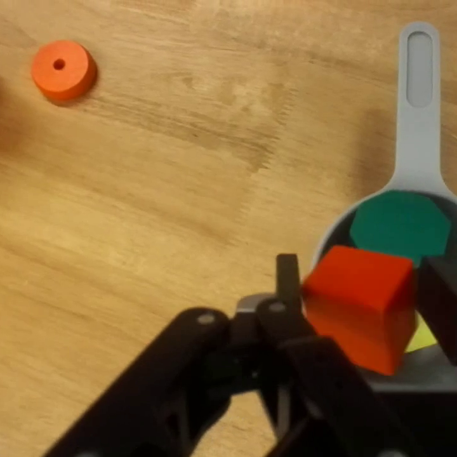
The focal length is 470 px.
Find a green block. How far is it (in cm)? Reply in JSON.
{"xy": [400, 226], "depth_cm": 18.6}
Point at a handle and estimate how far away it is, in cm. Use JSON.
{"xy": [417, 170], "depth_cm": 20.1}
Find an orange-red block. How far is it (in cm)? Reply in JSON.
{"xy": [358, 291], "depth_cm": 15.6}
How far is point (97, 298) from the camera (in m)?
0.26
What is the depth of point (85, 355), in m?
0.25
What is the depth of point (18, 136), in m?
0.28
